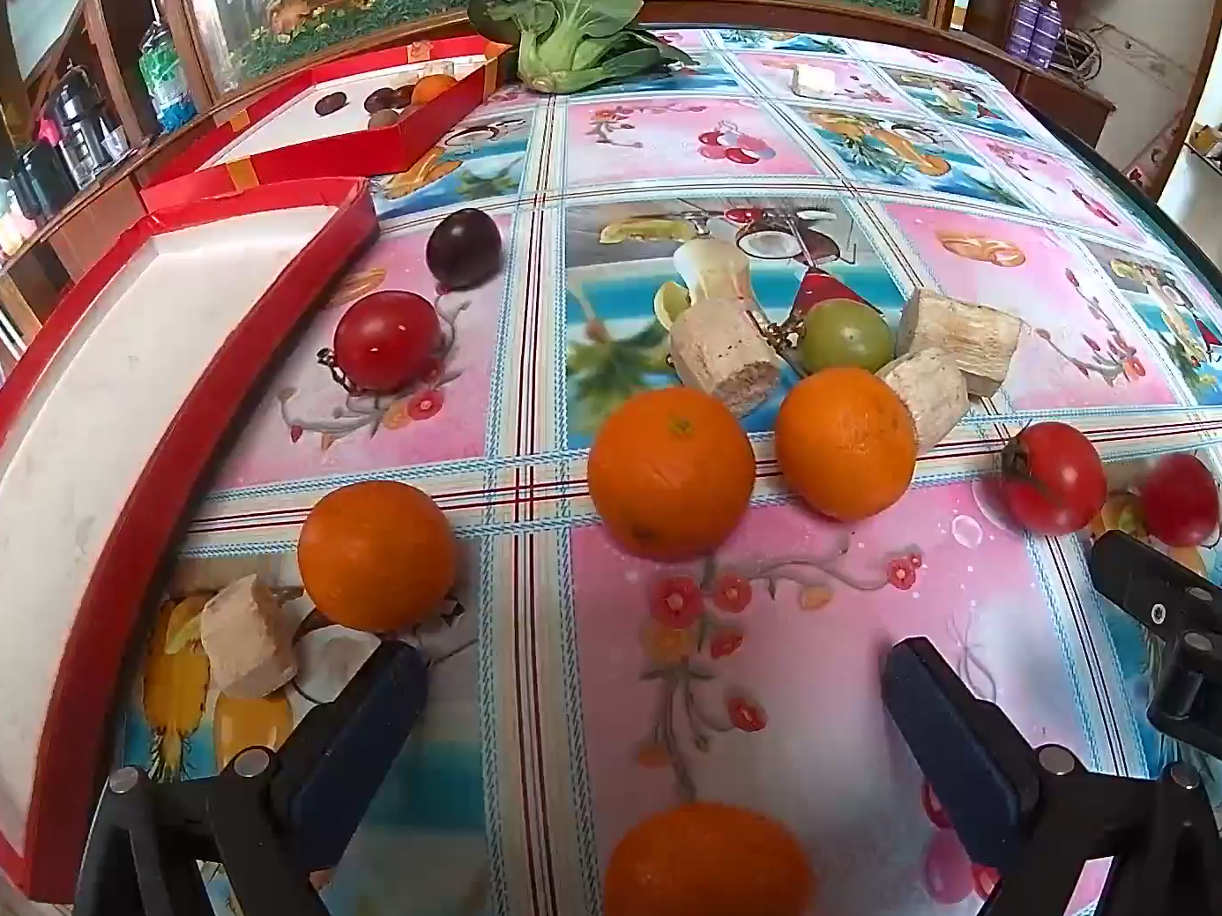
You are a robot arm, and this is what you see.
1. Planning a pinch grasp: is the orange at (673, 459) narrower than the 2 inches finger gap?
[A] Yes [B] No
[A] Yes
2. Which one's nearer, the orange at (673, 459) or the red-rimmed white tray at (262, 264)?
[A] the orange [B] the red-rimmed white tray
[A] the orange
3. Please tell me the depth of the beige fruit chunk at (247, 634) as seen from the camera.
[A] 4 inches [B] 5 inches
[A] 4 inches
